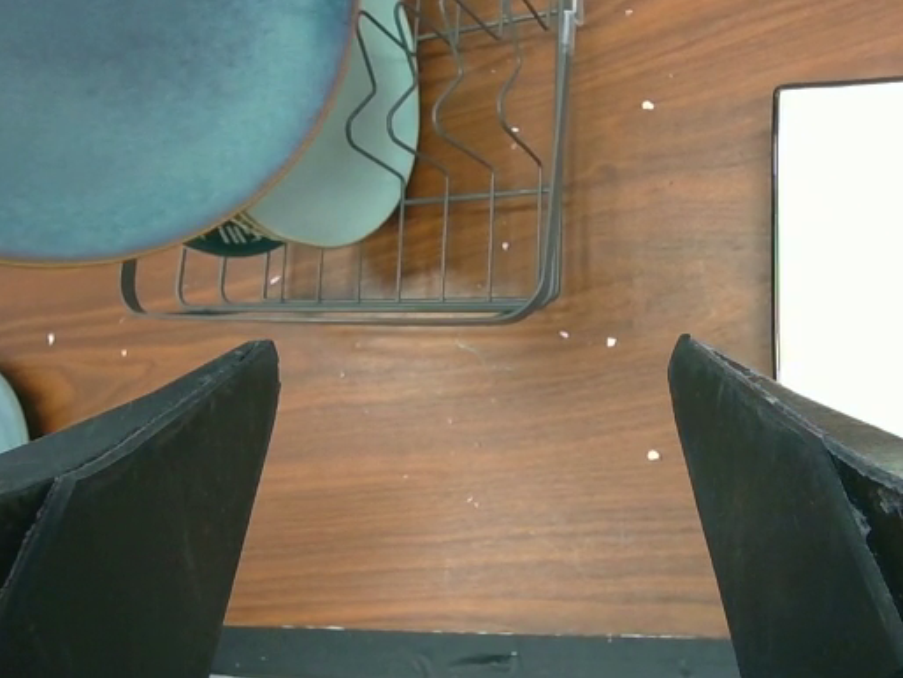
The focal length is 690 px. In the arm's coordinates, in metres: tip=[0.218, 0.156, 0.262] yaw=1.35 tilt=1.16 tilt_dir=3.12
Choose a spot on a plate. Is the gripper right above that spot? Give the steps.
Plate: at (130, 13)
Going straight down, the gripper lands at: (673, 407)
Error right in the image: about -0.144 m
Error up in the image: about 0.134 m
Image right, in the arm's axes = (cos(yaw), sin(yaw)) = (cos(1.35), sin(1.35)) = (0.219, 0.976)
Image up, in the arm's axes = (-sin(yaw), cos(yaw)) = (-0.976, 0.219)
Move = error right * image right + error up * image up = -0.144 * (0.219, 0.976) + 0.134 * (-0.976, 0.219) = (-0.162, -0.111) m
Target = tip + move = (0.218, 0.156) + (-0.162, -0.111) = (0.056, 0.045) m
Distance to move = sqrt((-0.162)^2 + (-0.111)^2) = 0.196 m
Lined up (within 0.02 m)? 0.196 >= 0.02, so no
